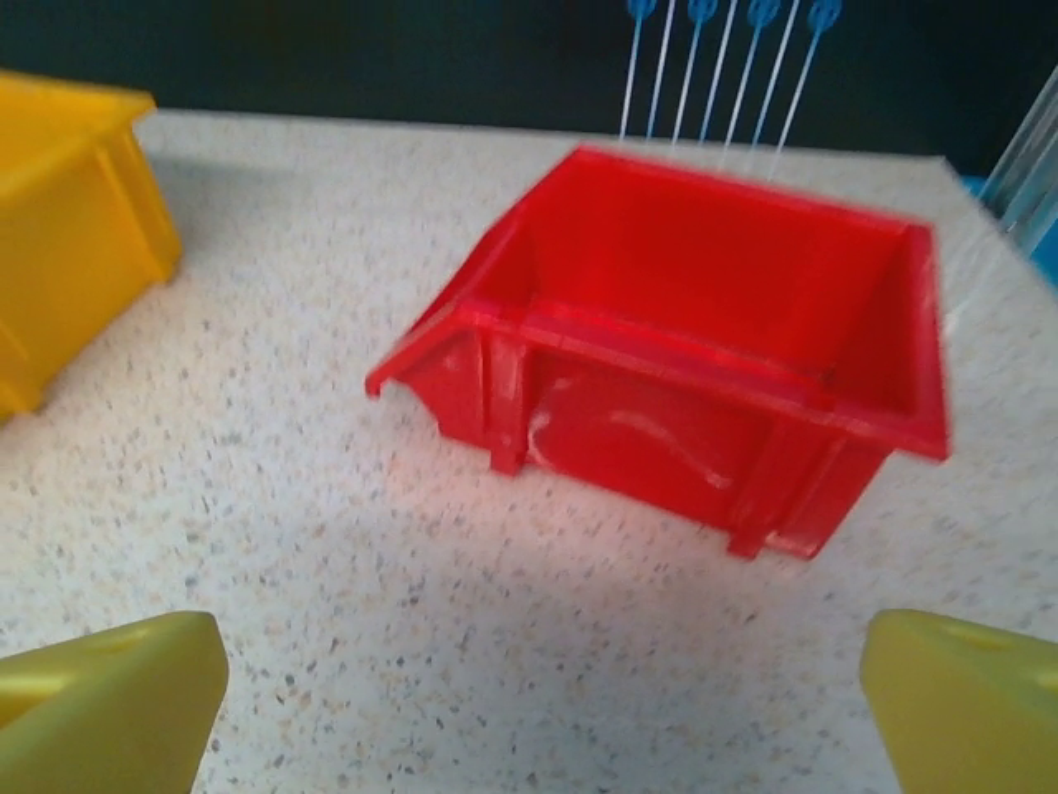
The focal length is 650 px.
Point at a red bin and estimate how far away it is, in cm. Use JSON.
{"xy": [640, 389], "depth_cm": 19.5}
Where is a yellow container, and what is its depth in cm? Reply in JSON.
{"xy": [90, 239], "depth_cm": 26.9}
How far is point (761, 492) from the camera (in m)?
0.203
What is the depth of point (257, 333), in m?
0.297
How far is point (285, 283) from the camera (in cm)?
32.2
